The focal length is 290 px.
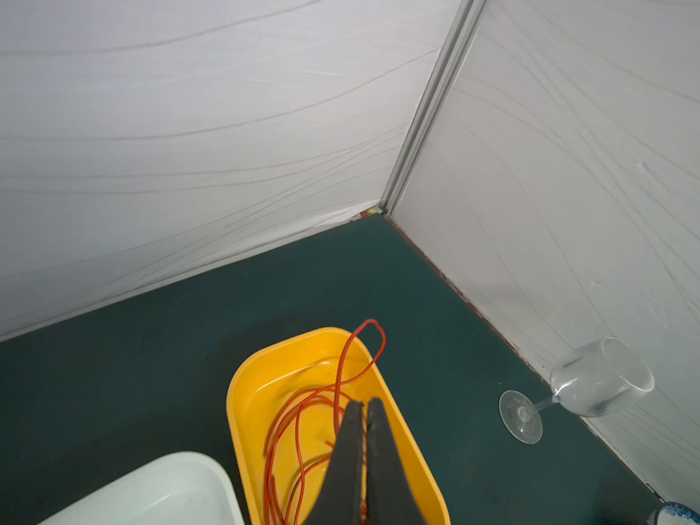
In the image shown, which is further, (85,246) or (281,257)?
(281,257)

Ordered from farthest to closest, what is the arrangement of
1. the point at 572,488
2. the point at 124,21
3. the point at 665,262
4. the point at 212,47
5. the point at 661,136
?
the point at 572,488, the point at 665,262, the point at 661,136, the point at 212,47, the point at 124,21

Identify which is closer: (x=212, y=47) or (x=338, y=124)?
(x=212, y=47)

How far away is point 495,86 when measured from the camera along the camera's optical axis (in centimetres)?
45.4

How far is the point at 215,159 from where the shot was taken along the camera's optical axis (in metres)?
0.364

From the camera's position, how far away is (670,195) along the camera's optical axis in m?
0.344

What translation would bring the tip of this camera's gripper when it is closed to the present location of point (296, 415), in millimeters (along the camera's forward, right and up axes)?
(262, -65, -121)

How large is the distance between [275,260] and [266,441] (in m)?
0.253

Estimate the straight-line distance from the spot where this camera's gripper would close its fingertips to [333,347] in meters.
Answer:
0.299

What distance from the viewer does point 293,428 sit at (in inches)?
13.82

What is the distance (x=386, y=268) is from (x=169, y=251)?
347mm

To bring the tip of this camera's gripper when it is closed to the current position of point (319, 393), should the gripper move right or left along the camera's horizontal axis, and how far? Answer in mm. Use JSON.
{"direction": "left", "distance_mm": 41}

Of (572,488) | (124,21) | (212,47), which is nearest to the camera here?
(124,21)

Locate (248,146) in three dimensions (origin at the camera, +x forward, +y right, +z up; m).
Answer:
(0.381, -0.130, 0.141)

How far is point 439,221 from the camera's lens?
0.617 meters

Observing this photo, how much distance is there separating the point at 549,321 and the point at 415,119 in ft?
1.380

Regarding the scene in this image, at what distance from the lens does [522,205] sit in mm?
479

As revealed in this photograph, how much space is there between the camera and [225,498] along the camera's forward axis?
0.254m

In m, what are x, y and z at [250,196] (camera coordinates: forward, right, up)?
(0.441, -0.147, 0.092)

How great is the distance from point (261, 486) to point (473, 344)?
1.185ft

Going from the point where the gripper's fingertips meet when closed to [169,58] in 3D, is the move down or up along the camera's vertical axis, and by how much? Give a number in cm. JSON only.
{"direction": "up", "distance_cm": 22.2}

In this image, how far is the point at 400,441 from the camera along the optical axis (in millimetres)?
326

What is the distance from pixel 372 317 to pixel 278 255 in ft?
0.614

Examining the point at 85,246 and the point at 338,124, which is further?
the point at 338,124

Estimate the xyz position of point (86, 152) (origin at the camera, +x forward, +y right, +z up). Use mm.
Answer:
(281, -246, 97)

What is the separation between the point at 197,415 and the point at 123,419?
7.0cm

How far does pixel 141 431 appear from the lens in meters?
0.319
